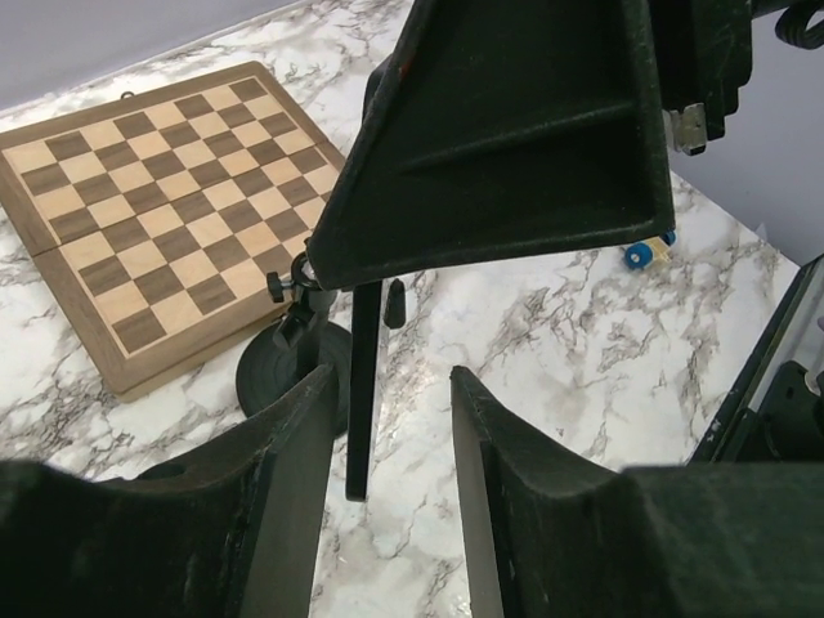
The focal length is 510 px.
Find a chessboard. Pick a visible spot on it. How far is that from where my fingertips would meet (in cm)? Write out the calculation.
Where the fingertips would meet: pixel (393, 379), depth ≈ 14.9 cm
Chessboard: pixel (156, 205), depth ≈ 45.0 cm
Ahead = object depth - fingertip depth = 45.0 - 14.9 = 30.1 cm
Right of the fingertips ≈ -22.7 cm
Down from the fingertips ≈ -11.8 cm
Distance = √(ahead² + right² + down²) = √(30.1² + (-22.7)² + (-11.8)²) = 39.5 cm
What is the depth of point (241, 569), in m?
0.066
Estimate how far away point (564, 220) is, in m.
0.102
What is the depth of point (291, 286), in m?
0.279
